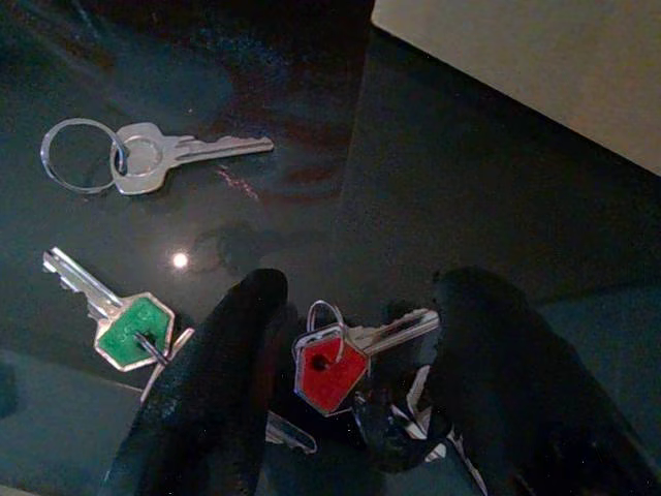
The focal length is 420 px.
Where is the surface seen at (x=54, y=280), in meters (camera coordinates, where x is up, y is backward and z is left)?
(-0.012, -0.133, 0.089)

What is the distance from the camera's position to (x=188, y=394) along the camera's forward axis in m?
0.064

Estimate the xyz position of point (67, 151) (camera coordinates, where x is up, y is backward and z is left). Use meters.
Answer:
(0.032, -0.145, 0.092)

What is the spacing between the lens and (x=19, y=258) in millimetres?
134

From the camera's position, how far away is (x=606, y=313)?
0.474ft

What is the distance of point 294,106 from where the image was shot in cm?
15.7

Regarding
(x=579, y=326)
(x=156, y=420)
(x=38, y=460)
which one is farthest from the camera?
(x=579, y=326)

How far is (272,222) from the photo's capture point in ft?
0.489

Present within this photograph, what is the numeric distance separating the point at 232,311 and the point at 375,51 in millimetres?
125

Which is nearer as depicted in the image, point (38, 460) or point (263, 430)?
point (263, 430)

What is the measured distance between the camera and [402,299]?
0.469ft

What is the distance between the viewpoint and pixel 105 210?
0.475 feet

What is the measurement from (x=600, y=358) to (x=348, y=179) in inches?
4.19

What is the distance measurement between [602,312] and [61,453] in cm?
17.5

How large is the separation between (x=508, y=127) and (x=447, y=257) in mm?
57

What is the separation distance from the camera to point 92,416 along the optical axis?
0.119 m

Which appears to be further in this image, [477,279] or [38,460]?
[38,460]

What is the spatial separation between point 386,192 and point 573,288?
2.91 inches

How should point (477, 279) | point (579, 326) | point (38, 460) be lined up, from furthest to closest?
1. point (579, 326)
2. point (38, 460)
3. point (477, 279)

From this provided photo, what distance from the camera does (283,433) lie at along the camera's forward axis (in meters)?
0.125

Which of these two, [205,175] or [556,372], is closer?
[556,372]

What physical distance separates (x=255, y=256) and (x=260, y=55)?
0.075 m

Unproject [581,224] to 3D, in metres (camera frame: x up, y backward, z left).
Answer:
(0.007, -0.151, -0.092)
